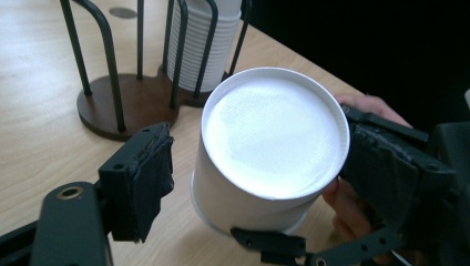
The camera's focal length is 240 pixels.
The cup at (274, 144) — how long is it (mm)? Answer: Approximately 80 mm
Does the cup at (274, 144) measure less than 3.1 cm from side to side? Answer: No
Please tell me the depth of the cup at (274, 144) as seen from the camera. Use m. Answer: Approximately 0.093 m
